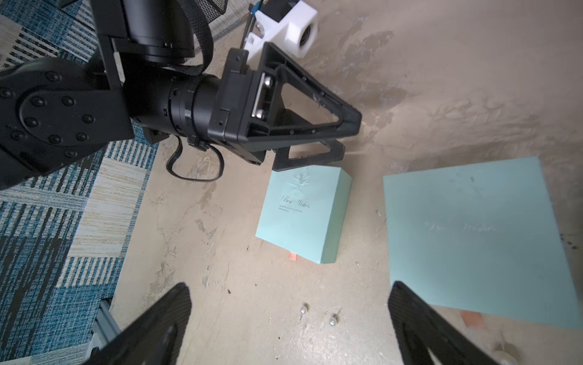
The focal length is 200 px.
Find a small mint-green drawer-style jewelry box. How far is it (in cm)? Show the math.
Position in the image: (304, 218)
Edges: (264, 201), (344, 218)
Apparent span = sqrt((344 - 264)**2 + (218 - 201)**2) = 82 px
Actual span ~ 10.2 cm
Distance = focal length * actual span / apparent span = 200 * 10.2 / 82 = 24.9 cm
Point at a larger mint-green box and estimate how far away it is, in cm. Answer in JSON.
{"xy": [479, 233], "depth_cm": 14.0}
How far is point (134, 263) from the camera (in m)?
0.52
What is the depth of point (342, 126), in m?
0.15
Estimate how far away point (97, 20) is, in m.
0.14
